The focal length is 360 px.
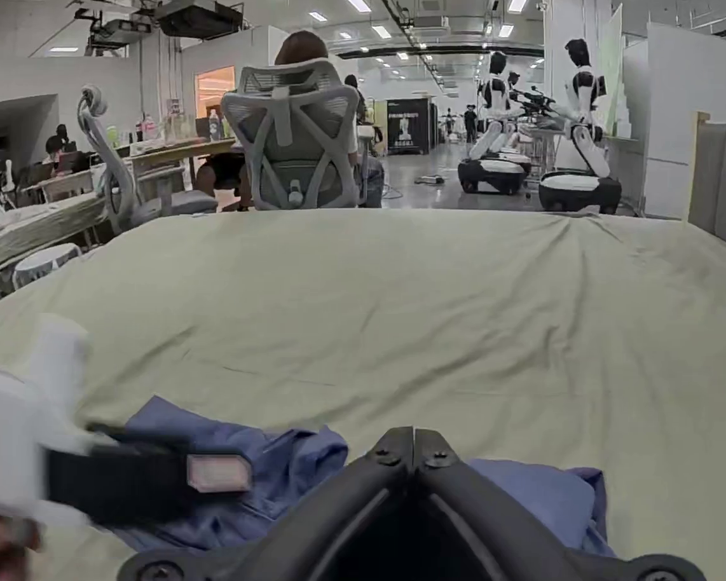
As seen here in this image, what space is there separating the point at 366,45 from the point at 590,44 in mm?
4653

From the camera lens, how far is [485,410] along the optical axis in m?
0.321

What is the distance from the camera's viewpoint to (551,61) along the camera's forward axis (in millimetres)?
4292

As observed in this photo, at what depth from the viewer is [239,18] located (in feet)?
18.434

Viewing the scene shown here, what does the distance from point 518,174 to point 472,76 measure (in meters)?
4.171

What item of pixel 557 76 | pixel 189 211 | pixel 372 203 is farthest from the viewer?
pixel 557 76

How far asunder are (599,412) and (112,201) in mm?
2102

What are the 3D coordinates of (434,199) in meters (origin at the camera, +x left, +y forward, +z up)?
(-0.706, 3.499, 0.917)

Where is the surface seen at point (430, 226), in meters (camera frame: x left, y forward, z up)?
(-0.171, 0.903, 0.164)

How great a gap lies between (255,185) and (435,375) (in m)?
1.365

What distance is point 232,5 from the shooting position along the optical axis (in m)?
5.650

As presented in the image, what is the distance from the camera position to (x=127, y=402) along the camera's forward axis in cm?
35.6

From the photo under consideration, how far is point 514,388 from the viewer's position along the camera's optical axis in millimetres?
341

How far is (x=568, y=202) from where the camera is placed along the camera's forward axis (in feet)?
8.252

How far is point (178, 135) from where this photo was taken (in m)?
2.144

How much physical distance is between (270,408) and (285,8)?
8.357 metres

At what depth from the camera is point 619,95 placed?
254.4 centimetres

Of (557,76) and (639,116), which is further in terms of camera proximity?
(557,76)

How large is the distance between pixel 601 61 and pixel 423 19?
16.834ft

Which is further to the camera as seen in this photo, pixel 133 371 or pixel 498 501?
pixel 133 371

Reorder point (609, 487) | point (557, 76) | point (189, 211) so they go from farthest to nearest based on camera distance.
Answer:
point (557, 76)
point (189, 211)
point (609, 487)

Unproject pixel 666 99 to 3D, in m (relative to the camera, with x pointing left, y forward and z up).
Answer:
(-2.384, 1.908, 1.544)
